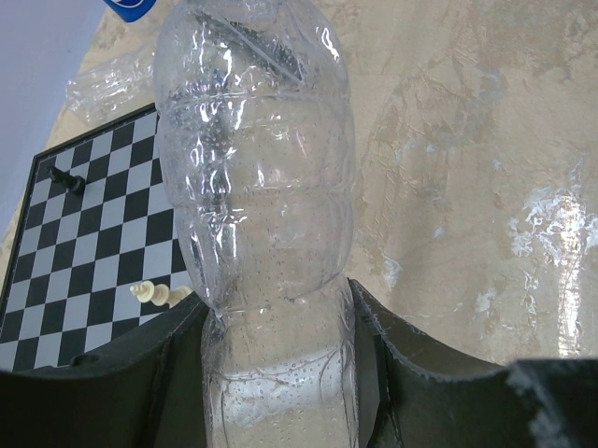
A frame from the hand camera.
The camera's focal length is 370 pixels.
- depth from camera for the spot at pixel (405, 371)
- 2.6 inches
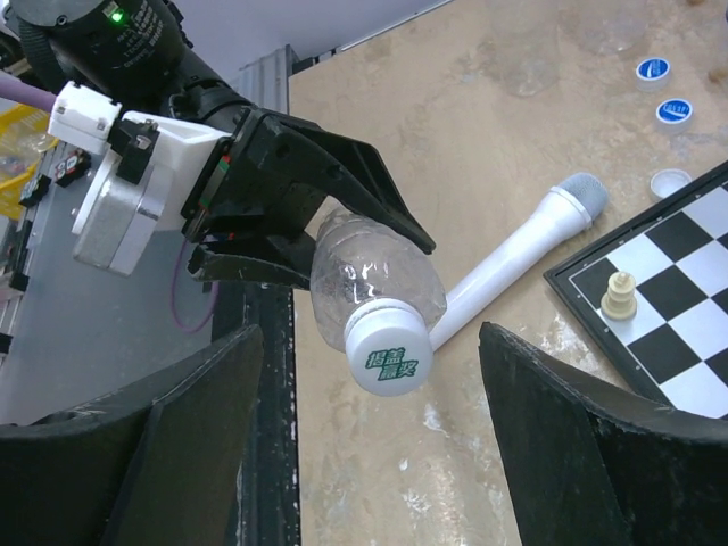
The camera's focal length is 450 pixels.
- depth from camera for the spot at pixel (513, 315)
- 16.1 inches
